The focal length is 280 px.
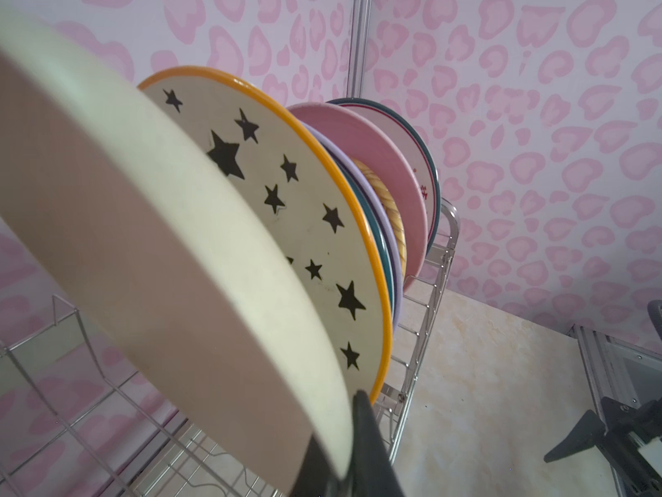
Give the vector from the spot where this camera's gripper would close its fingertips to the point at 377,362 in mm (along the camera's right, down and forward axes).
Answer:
(19, 0, 39)

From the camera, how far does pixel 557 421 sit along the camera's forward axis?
0.532 metres

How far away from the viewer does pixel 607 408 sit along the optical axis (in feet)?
1.806

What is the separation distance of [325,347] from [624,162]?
2.699 feet

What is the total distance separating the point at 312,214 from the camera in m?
0.135

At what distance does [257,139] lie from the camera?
0.439ft

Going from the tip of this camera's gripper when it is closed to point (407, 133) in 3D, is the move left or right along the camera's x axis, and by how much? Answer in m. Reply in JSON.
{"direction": "right", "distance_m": 0.069}

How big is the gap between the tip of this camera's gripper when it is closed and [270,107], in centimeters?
11.2

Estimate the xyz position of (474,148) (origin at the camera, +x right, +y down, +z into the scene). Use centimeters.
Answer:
(36.5, -23.8, 68.6)

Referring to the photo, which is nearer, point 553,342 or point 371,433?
point 371,433

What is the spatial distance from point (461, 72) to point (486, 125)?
0.131 meters

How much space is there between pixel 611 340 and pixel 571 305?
11.9 cm

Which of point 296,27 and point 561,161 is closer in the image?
point 296,27

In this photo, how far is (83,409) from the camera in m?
0.380

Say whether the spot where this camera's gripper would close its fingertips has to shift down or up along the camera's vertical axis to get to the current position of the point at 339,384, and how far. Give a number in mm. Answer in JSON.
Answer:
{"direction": "up", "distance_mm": 18}

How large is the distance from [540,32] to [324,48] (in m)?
0.444

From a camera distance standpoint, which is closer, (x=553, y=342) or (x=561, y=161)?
(x=561, y=161)

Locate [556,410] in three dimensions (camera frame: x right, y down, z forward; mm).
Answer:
(466, 312, 550)

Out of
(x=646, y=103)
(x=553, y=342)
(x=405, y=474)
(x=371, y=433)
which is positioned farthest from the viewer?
(x=553, y=342)

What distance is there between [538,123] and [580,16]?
0.585ft

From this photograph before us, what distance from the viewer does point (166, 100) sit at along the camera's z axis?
0.148 m

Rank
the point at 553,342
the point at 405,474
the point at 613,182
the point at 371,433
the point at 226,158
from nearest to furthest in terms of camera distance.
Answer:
the point at 371,433 < the point at 226,158 < the point at 405,474 < the point at 613,182 < the point at 553,342

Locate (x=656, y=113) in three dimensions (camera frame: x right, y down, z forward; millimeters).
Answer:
(635, -246, 512)

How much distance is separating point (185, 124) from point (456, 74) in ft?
2.267

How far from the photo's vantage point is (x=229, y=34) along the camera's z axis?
1.344ft

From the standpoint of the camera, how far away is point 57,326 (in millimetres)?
213

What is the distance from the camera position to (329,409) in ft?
0.217
